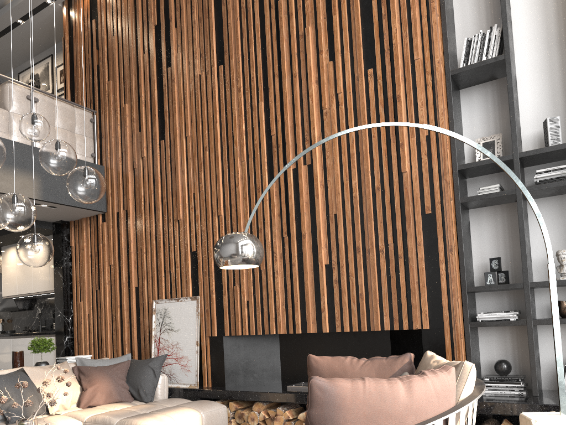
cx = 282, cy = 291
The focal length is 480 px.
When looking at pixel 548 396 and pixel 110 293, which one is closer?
pixel 548 396

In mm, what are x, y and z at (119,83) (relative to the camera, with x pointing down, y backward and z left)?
(-2646, -6176, 2085)

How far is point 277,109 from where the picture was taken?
4.82m

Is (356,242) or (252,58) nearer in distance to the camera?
(356,242)

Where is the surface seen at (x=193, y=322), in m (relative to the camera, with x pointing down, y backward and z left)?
(0.35, -5.33, 0.99)

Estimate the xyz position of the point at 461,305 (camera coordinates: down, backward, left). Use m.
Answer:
(0.11, -3.99, -1.47)

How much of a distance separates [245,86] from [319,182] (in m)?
1.44

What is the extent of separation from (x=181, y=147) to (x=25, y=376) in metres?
2.92

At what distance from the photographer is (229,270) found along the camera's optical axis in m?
5.13

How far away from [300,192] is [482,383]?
8.80ft

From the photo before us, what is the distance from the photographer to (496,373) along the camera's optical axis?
417 cm

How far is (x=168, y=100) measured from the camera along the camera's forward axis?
5.70 m

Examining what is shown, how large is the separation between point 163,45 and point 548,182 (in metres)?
4.49

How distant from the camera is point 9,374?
4.43m

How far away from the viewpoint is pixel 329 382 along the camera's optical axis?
6.97 feet

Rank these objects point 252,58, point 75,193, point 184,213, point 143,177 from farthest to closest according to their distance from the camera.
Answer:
point 143,177 → point 184,213 → point 252,58 → point 75,193

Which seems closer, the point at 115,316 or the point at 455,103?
the point at 455,103

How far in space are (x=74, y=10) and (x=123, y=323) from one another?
444 centimetres

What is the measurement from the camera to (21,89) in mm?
5518

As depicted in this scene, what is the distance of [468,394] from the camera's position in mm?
2416

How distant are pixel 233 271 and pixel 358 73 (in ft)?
7.41

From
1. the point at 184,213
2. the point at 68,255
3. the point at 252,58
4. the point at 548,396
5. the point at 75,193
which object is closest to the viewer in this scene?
the point at 75,193

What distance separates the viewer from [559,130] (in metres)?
3.77
